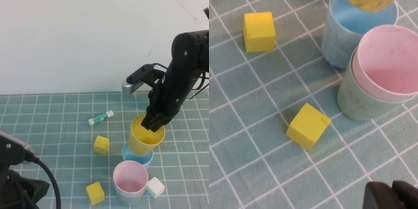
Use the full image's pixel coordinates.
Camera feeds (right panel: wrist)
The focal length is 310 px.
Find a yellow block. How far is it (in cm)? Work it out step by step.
Position in the image: (309, 126)
Edges: (296, 142), (319, 111)
Apparent size = sqrt((319 - 296)**2 + (142 - 111)**2) = 39 px
True size ~ 4.5 cm
Distance = focal length * true size / apparent size = 310 * 4.5 / 39 = 35.8 cm
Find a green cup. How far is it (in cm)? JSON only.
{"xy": [363, 103], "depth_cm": 32.5}
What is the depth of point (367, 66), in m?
0.36
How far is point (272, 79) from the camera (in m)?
0.40
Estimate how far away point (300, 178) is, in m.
0.36
